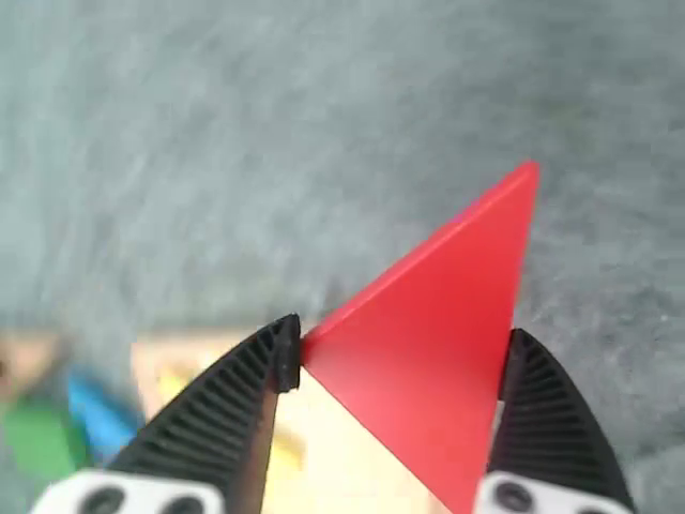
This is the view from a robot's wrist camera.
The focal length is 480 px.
### Compute the depth of the red triangle at (440,311) in camera coordinates.
It's roughly 0.110 meters from the lens.

### The red triangle at (440,311) is how far from the spot at (88,87)?
approx 0.149 meters

### Looking at this photo, is the spot at (242,227) or the spot at (544,427) farther from where the picture was taken?
The spot at (242,227), by depth.

### Let me know the depth of the spot at (113,200).
I'd estimate 0.183 meters.

### Is the spot at (176,303) farther from the camera than the spot at (391,43), or is it the other way around?
The spot at (176,303) is the farther one.

